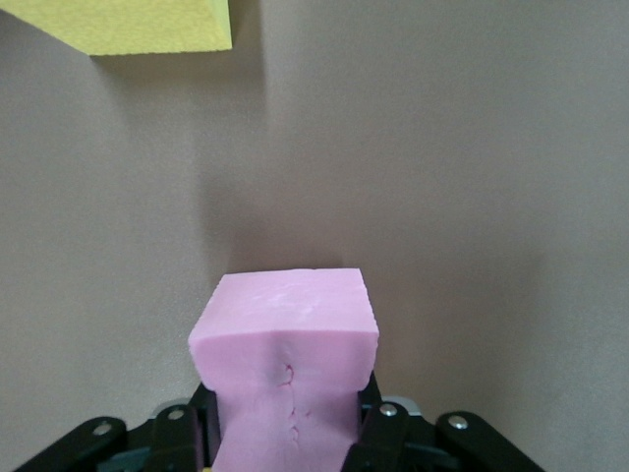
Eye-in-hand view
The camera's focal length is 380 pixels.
For the TCP to aim directly at the yellow block at pixel 96,27, the required in-plane correction is 6.4 centimeters left and 13.5 centimeters up.
Looking through the wrist camera, the vertical separation between the gripper's forward line and the pink block at pixel 282,341 is 3.4 centimeters up.
